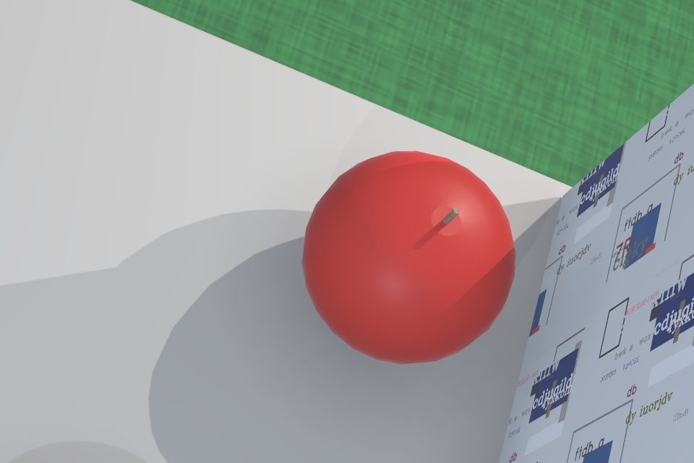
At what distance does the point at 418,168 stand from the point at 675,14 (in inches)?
42.36

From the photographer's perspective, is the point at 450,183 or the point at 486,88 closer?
the point at 450,183

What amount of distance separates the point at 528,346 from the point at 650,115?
92.5cm

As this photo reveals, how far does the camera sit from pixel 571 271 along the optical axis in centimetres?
63.9

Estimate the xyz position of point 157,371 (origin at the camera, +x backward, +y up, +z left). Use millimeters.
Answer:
(-598, -54, 74)

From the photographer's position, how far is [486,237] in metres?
0.581

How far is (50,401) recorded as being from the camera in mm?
579

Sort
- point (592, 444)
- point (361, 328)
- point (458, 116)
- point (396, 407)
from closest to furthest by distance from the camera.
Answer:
1. point (592, 444)
2. point (361, 328)
3. point (396, 407)
4. point (458, 116)

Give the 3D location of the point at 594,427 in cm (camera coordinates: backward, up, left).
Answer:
(-55.1, -7.0, -8.9)

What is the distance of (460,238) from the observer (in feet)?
1.885

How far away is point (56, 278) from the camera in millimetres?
598

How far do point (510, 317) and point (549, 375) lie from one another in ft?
0.160

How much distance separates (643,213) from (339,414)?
0.144 meters

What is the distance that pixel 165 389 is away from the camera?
0.596 metres

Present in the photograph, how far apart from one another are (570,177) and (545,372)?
872 mm

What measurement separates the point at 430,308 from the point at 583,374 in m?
0.064

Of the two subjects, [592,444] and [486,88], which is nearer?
[592,444]

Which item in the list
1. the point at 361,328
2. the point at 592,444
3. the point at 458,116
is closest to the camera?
the point at 592,444

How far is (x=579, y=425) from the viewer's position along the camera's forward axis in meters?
0.565

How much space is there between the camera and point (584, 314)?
0.605 meters

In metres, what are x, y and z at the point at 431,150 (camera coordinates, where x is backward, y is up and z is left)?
(-0.677, 0.035, -0.037)

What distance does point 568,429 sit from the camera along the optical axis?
57.3cm

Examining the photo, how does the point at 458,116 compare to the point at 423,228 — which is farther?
the point at 458,116
